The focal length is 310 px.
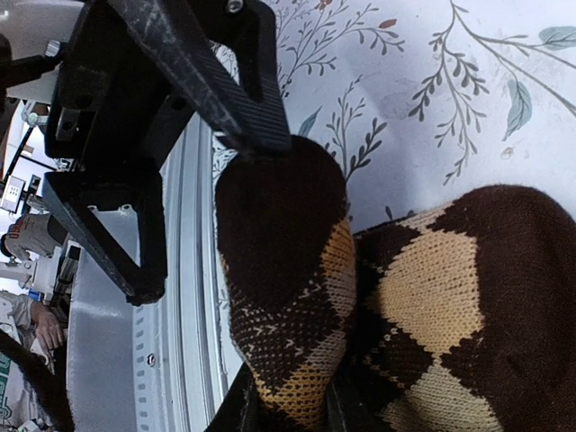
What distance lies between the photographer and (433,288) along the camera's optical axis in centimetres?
7.1

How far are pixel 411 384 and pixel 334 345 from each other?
0.02 m

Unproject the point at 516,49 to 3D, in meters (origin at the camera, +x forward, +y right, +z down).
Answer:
(0.088, 0.091, -0.066)

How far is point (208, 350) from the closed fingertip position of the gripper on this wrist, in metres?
0.08

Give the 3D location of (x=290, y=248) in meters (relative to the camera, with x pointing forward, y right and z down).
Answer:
(0.081, 0.000, 0.009)

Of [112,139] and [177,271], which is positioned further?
[177,271]

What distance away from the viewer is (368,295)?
0.287 ft

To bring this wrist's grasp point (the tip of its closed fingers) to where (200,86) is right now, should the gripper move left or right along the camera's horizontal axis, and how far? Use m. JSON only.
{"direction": "left", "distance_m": 0.022}

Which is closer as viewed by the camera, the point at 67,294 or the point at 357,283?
the point at 357,283

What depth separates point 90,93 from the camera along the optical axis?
0.10m

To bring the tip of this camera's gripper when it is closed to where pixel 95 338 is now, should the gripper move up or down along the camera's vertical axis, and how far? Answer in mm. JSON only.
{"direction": "down", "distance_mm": 107}

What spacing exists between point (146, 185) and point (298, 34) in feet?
0.51

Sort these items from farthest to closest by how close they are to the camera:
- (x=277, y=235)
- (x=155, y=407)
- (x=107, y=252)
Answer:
(x=155, y=407) > (x=107, y=252) > (x=277, y=235)

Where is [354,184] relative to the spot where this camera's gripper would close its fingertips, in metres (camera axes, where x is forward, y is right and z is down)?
(0.033, 0.026, -0.065)

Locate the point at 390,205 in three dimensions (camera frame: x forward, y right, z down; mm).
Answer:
(112, 38, -3)

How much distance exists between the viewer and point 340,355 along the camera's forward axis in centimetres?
7.6

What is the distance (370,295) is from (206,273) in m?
0.12

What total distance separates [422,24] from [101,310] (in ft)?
1.38

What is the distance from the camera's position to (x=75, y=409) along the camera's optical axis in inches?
13.66

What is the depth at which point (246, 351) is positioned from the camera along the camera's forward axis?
77 mm

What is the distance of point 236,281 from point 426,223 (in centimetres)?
5.6

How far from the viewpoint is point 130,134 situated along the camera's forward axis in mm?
126

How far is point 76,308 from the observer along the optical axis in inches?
17.72

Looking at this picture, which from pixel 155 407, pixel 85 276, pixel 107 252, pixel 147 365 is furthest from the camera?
pixel 85 276

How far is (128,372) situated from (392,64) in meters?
0.30

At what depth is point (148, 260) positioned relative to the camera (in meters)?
0.12

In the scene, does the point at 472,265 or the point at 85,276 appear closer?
the point at 472,265
